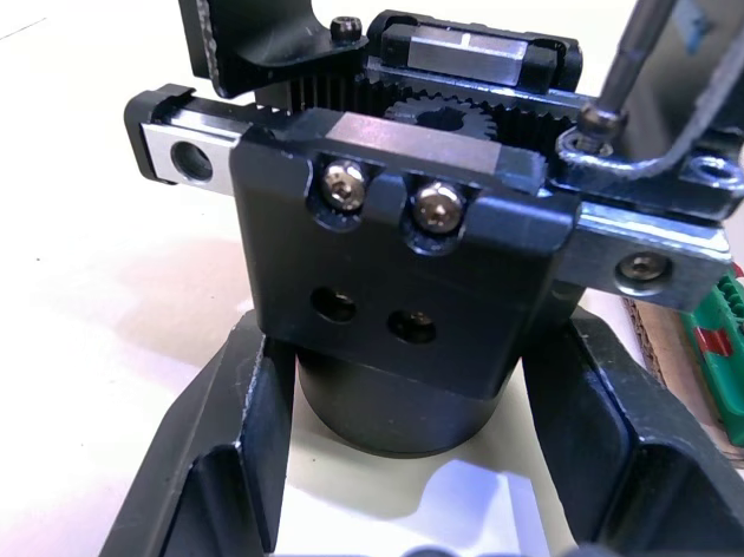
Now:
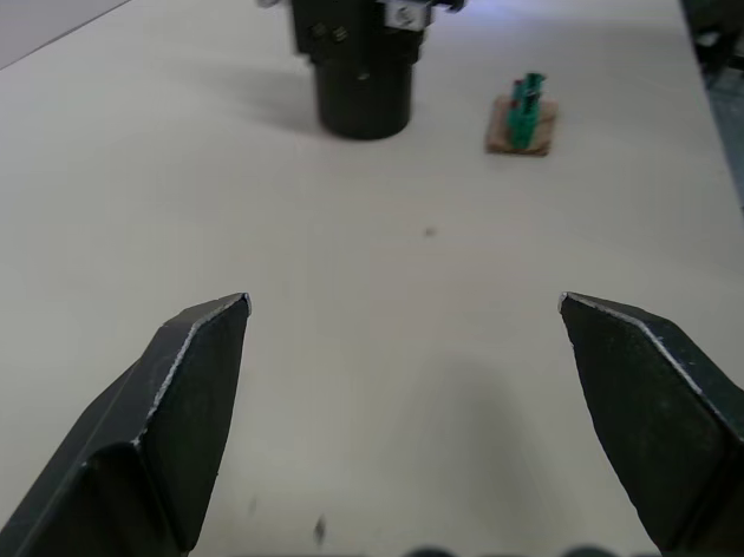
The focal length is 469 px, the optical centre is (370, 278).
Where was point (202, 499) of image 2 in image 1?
on the gripper
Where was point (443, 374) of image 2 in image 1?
out of view
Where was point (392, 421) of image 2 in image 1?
out of view
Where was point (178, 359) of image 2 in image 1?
on the gripper
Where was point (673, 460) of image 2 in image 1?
on the gripper
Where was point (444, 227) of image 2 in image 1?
out of view
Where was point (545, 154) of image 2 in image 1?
out of view
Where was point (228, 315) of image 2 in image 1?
on the gripper
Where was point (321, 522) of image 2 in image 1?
out of view
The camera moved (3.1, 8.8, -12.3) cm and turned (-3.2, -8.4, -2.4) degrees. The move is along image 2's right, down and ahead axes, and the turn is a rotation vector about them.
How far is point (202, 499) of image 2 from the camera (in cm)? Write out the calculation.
Match in image 1: it moves with the camera, so can't triangulate
Depth ≈ 7.2 cm
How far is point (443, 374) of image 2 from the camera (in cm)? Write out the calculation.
Match in image 1: out of view, so can't triangulate
Depth ≈ 13.1 cm
